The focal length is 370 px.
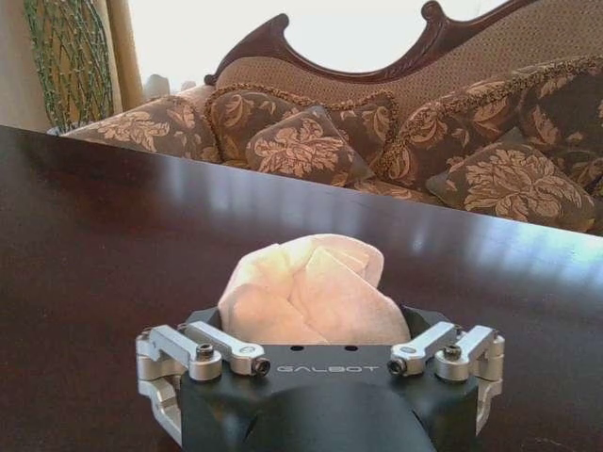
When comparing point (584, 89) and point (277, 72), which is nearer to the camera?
point (584, 89)

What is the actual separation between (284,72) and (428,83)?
1.838 ft

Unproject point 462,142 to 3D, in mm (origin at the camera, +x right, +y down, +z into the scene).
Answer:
(525, -272, 1170)

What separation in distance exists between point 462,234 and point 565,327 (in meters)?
0.10

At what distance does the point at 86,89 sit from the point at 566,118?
1861 millimetres

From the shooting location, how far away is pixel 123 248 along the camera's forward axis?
0.26m

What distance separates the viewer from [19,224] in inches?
11.00

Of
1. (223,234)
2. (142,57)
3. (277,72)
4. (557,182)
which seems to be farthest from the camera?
(142,57)

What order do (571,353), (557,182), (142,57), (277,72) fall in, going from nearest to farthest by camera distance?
(571,353)
(557,182)
(277,72)
(142,57)

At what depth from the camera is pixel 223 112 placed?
1373mm

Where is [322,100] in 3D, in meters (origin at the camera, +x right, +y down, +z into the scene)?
(0.096, -0.484, 1.394)

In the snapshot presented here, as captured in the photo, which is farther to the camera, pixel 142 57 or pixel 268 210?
pixel 142 57

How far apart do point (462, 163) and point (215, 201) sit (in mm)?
997

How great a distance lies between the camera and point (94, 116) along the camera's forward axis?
5.655ft

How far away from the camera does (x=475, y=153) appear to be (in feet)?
3.77

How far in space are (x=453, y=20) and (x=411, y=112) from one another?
350 millimetres

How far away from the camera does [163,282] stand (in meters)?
0.23

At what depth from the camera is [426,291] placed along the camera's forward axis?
0.800ft

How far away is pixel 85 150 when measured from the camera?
16.02 inches

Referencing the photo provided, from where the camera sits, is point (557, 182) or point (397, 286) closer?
point (397, 286)

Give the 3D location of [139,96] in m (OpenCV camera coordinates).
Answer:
(-1.004, -0.841, 2.339)

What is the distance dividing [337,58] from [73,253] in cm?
145.8

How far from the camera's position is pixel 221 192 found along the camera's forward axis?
1.125 feet
